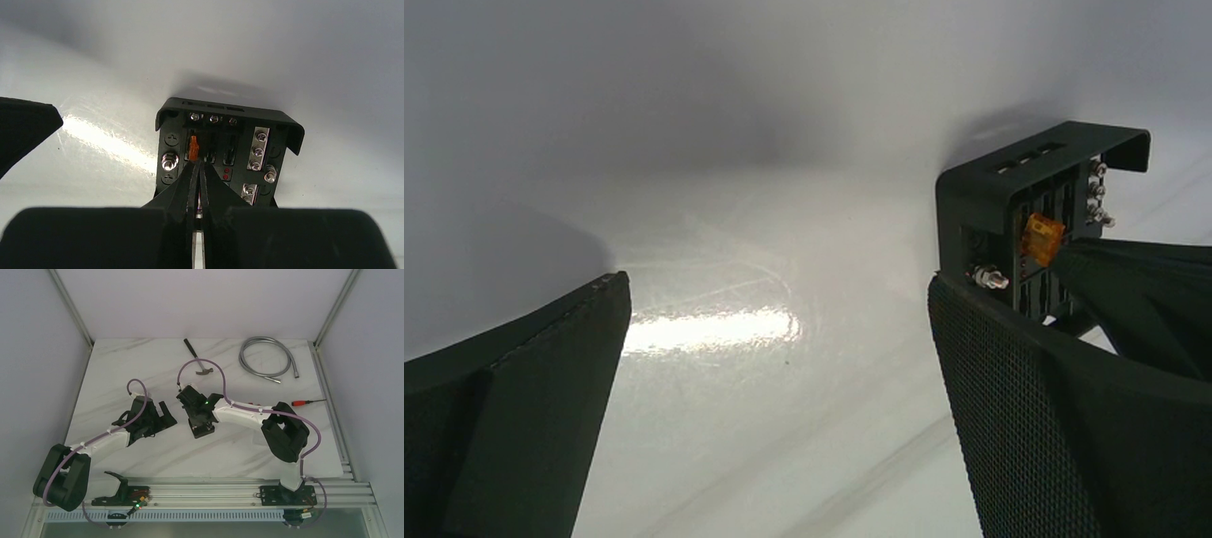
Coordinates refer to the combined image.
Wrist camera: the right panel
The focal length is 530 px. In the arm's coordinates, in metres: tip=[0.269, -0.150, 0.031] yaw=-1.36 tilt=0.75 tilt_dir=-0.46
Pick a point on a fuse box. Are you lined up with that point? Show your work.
Fuse box: pixel (1009, 188)
Spot straight below the gripper: (720, 251)
Gap right in the image ≈ 0.094 m
Gap up in the image ≈ 0.015 m
Image right, in the arm's axes = (cos(yaw), sin(yaw)) = (cos(-1.36), sin(-1.36)) = (0.209, -0.978)
Image up, in the arm's axes = (-sin(yaw), cos(yaw)) = (0.978, 0.209)
Move = gap right · image right + gap up · image up = 0.094 · (0.209, -0.978) + 0.015 · (0.978, 0.209) = (0.034, -0.089) m
New position = tip + move = (0.269, -0.150) + (0.034, -0.089) = (0.303, -0.239) m
Length of the move = √(0.034² + (-0.089)²) = 0.095 m
Lined up (within 0.02 m)? 0.095 ≥ 0.02, so no
